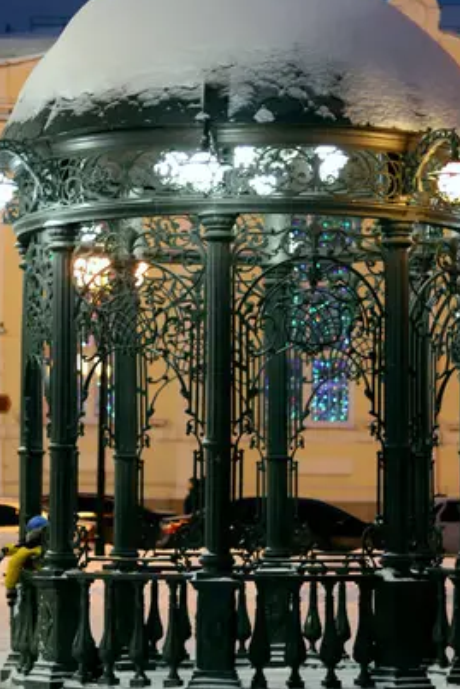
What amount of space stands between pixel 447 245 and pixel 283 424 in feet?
7.33

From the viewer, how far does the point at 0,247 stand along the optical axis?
47181mm

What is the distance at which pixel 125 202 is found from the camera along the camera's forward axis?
14.2m

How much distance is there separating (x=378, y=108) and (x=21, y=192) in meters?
2.61

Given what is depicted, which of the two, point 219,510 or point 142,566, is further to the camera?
point 142,566

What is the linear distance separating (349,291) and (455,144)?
1599mm

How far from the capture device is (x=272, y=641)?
1687 cm

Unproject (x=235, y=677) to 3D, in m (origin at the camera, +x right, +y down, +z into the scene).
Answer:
(0.03, 2.02, 13.83)

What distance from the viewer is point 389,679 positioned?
46.3 feet

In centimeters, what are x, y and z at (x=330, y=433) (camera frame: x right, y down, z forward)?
(210, 185, 4766)

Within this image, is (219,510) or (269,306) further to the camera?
(269,306)

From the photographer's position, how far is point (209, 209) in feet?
46.0

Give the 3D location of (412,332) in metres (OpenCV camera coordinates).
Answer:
(1.28, -0.08, 16.01)

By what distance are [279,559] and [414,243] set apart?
263 cm

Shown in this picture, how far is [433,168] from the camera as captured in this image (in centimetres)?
1450

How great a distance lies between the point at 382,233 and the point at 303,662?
9.37 feet

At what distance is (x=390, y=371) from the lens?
1434 centimetres

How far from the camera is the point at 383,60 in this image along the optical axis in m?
14.2

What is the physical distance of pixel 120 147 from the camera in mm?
14208

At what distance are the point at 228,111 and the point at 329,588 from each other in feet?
9.82
